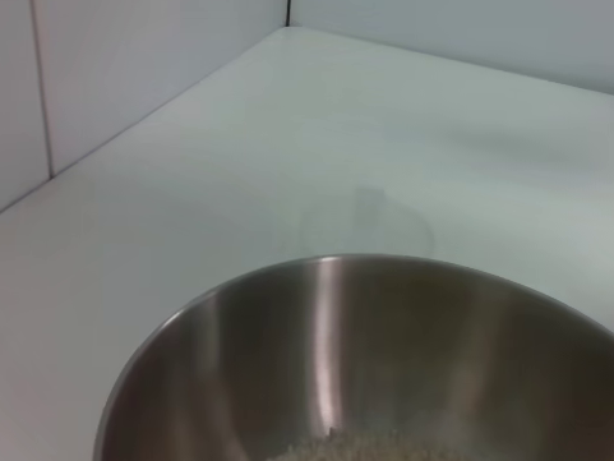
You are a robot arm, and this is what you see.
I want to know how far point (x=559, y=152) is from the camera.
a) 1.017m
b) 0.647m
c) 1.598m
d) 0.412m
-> b)
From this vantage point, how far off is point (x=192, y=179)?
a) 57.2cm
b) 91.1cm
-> a)
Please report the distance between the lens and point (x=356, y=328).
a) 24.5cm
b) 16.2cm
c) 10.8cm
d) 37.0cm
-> d)
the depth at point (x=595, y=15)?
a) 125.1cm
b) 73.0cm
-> b)
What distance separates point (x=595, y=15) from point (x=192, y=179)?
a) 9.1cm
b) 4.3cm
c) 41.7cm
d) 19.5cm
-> c)
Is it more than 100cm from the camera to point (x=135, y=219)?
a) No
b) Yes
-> a)
